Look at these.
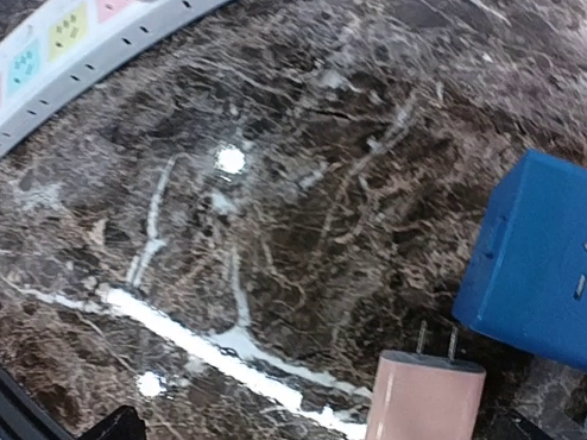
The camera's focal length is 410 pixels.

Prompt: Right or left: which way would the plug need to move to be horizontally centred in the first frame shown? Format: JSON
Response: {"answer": "left"}

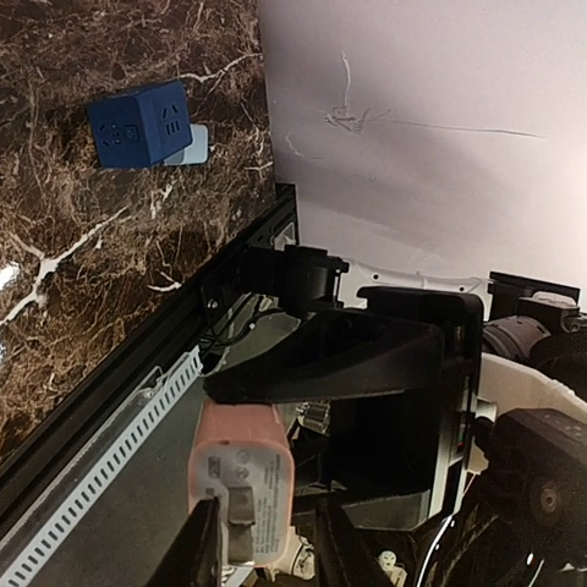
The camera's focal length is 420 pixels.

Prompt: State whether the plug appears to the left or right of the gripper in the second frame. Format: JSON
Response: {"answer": "left"}

